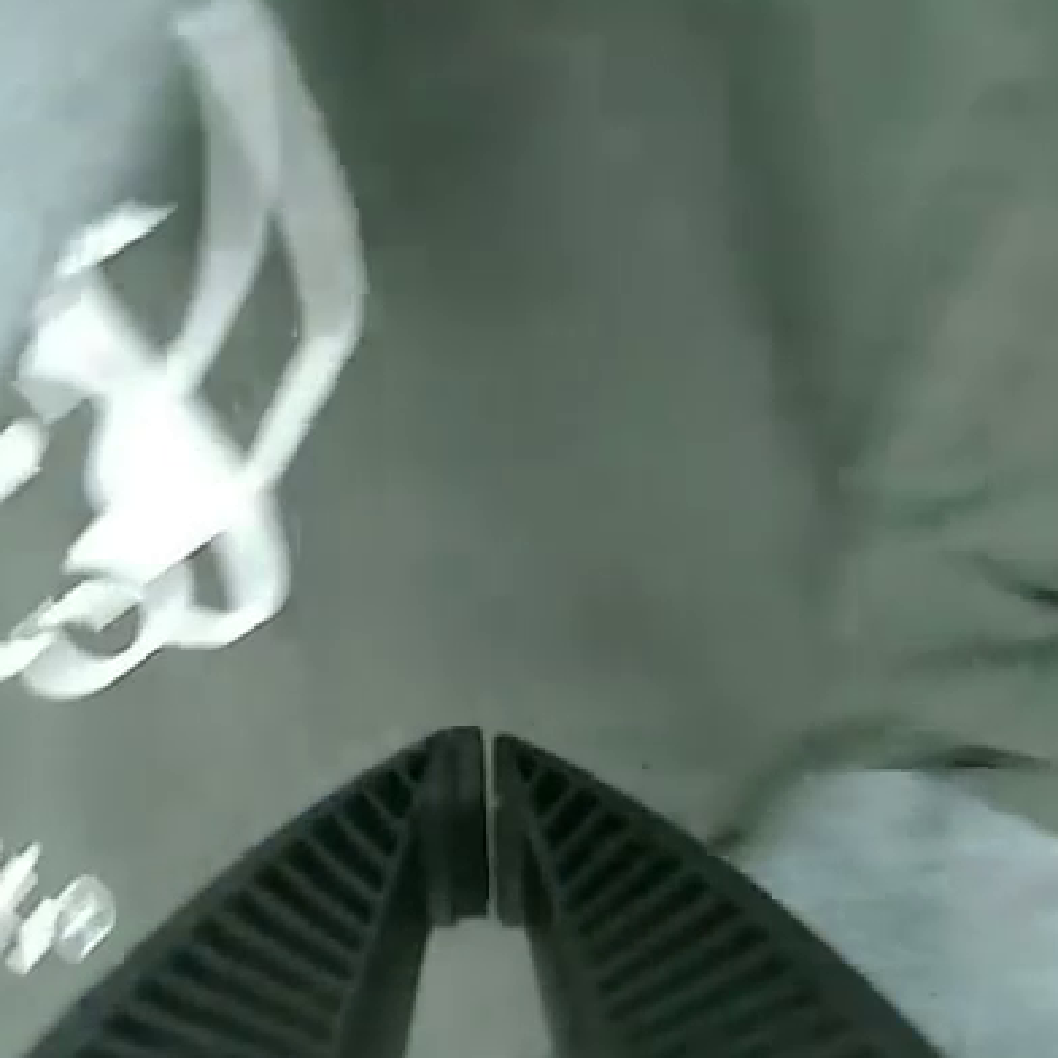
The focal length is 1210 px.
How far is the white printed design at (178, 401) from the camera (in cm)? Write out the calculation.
True size ≈ 5.2 cm
Edge pixels: (34, 329), (292, 459)
Apparent size = √((292 - 34)² + (459 - 329)²) = 289 px
Depth = focal length · true size / apparent size = 1210 · 5.2 / 289 = 21.8 cm
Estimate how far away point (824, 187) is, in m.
0.199
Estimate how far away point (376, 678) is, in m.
0.225
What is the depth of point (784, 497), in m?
0.210
